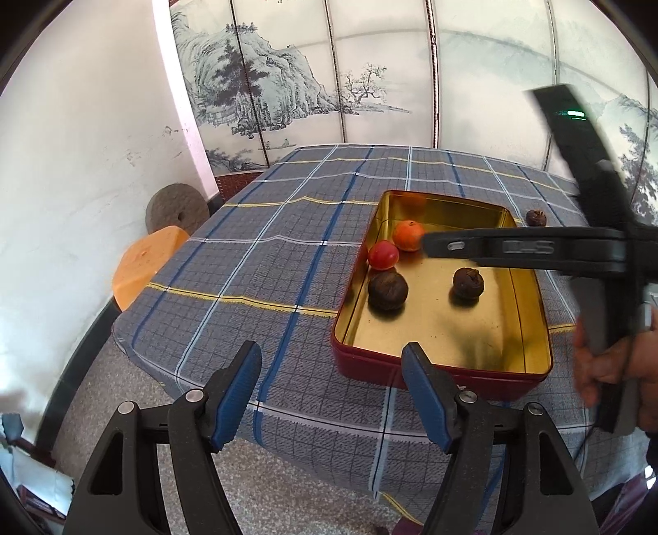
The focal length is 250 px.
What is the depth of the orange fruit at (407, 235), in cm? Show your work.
Real size ≈ 3.8 cm
Opposite edges: (403, 251), (412, 220)
Size in the image = √((412 - 403)² + (251 - 220)²) = 32 px
Distance = focal length · real size / size in the image = 250 · 3.8 / 32 = 29.7 cm
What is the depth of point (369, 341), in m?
0.221
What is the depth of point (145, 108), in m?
0.953
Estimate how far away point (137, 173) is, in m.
1.085
